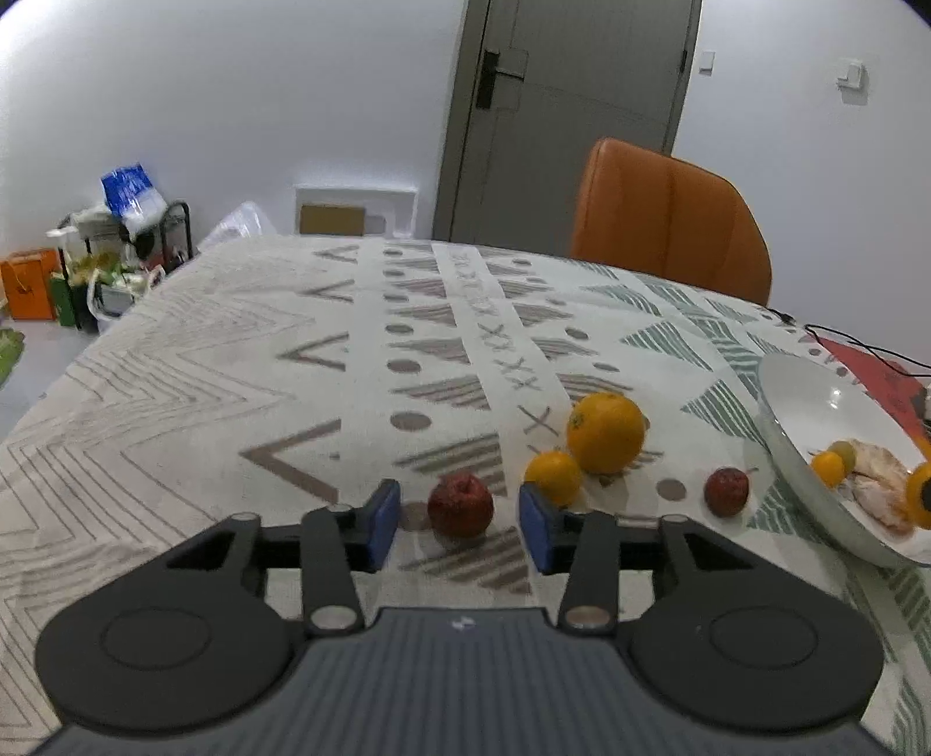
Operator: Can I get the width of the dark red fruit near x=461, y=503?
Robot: 25 millimeters
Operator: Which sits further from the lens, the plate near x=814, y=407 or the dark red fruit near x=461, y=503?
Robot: the plate
